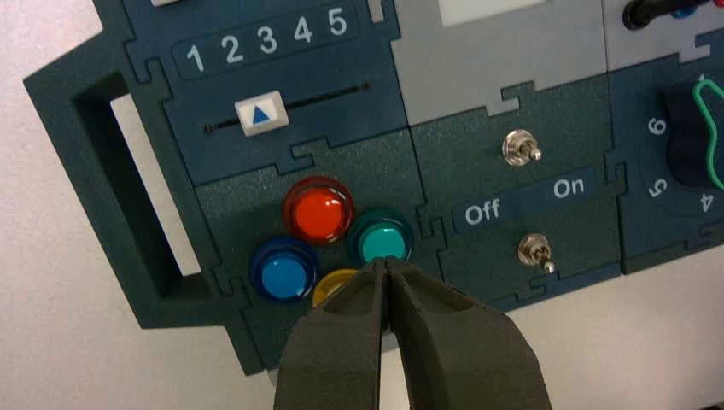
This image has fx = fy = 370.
real distance the green button at (382, 242) to the red button at (318, 213):
1.3 inches
width (the red button at (318, 213)):
1.2 inches
